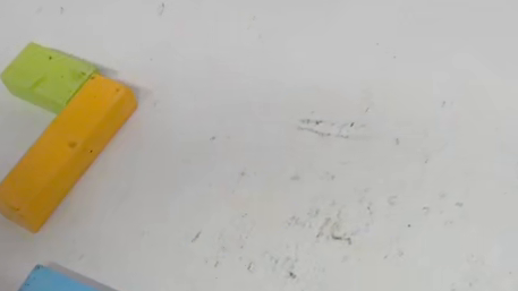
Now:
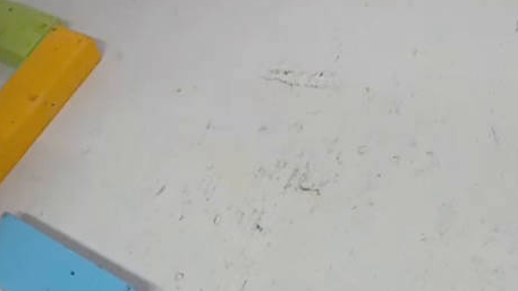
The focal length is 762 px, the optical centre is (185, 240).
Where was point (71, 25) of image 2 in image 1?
[109, 73]
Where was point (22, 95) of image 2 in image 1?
[60, 142]
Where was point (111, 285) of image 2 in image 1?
out of view
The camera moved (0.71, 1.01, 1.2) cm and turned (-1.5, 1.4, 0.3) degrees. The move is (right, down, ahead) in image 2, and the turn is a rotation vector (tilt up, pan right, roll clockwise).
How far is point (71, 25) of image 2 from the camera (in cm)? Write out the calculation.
Same point in image 1: (109, 73)
Lens distortion: small, but non-square pixels can throw off triangulation
Depth by eye ~ 43.1 cm
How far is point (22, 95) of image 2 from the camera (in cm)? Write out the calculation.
Same point in image 1: (60, 142)
Lens distortion: small, but non-square pixels can throw off triangulation
Depth by eye ~ 39.3 cm
